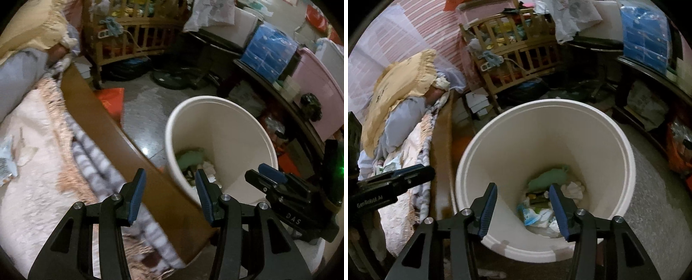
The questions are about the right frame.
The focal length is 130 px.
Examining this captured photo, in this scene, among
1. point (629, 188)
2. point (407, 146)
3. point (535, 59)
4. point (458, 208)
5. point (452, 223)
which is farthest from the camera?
point (535, 59)

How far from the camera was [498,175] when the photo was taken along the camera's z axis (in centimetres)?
29.0

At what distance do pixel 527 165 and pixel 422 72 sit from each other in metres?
0.559

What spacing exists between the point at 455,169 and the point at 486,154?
0.068 meters

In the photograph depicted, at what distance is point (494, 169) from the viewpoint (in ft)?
0.902

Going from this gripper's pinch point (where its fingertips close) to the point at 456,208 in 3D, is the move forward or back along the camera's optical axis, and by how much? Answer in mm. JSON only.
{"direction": "forward", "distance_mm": 32}

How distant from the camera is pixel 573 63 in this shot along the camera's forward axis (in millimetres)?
934

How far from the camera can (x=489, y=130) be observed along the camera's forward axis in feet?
0.823

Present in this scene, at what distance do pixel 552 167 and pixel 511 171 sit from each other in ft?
0.415

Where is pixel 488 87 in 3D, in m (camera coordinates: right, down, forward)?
(-0.252, -0.498, 0.914)

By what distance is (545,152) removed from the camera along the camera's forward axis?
0.339 meters

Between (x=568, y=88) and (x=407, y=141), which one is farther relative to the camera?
(x=568, y=88)

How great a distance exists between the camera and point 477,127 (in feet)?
3.416

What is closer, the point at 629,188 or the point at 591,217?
the point at 591,217

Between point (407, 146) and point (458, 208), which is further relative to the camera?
point (407, 146)

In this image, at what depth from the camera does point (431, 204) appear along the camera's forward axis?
0.556 ft

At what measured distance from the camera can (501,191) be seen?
305 millimetres

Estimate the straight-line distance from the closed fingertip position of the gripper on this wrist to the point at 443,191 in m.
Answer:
0.143

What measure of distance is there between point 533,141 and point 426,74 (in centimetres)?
50.8

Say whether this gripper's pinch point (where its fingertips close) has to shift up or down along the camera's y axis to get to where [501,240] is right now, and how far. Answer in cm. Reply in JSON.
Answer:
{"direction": "down", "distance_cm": 7.0}

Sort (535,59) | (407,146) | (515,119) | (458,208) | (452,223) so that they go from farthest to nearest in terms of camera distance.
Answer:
(535,59) > (407,146) > (515,119) > (458,208) > (452,223)

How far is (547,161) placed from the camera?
14.31 inches

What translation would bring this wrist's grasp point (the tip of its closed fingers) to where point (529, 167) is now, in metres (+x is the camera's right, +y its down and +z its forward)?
(0.023, 0.005, 0.233)

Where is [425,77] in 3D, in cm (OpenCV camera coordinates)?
(-37.5, -29.2, 35.6)

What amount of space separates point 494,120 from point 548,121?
4.36 inches

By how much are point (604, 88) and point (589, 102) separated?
24.7 cm

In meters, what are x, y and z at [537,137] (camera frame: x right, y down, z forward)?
(0.036, -0.033, 0.301)
